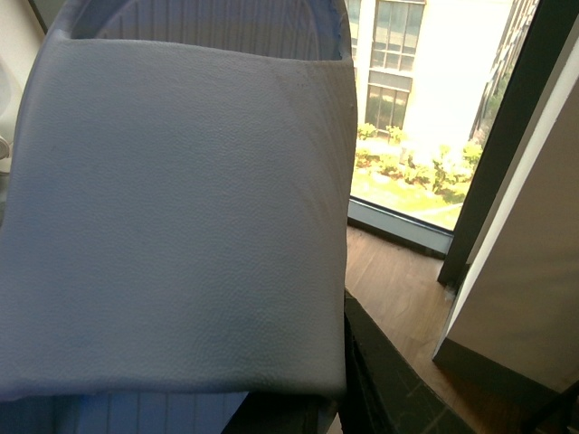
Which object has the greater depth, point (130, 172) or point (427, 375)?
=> Point (427, 375) is further.
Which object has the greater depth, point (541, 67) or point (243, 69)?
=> Point (541, 67) is further.
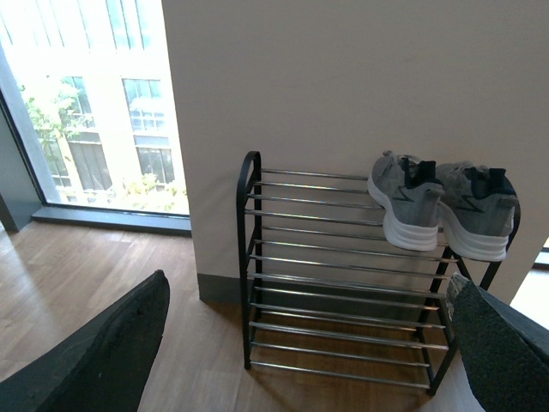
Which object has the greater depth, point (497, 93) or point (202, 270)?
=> Point (202, 270) is further.
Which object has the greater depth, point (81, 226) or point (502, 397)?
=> Point (81, 226) is further.
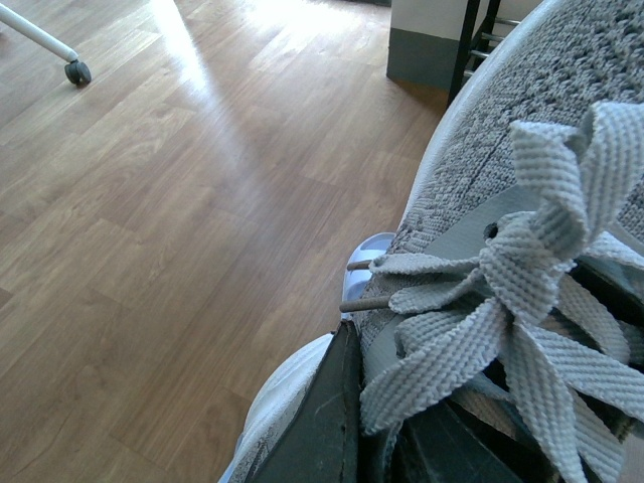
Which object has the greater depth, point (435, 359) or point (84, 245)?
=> Point (84, 245) is further.
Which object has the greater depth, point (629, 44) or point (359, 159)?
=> Point (359, 159) is further.
